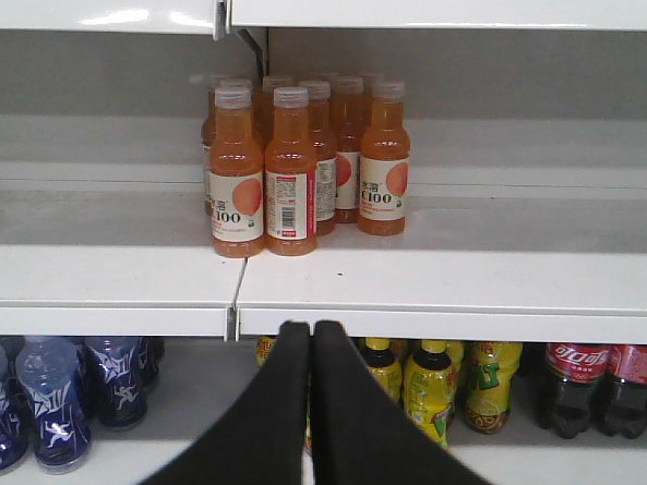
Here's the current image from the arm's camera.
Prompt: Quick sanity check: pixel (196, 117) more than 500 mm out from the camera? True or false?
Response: true

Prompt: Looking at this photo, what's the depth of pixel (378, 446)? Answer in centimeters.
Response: 7.3 cm

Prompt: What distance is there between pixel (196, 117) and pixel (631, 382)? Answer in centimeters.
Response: 72.3 cm

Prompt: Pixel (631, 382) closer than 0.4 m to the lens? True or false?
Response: false

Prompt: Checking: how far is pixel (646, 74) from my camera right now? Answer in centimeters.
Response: 79.4 cm

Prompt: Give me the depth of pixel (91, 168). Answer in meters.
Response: 0.843 m

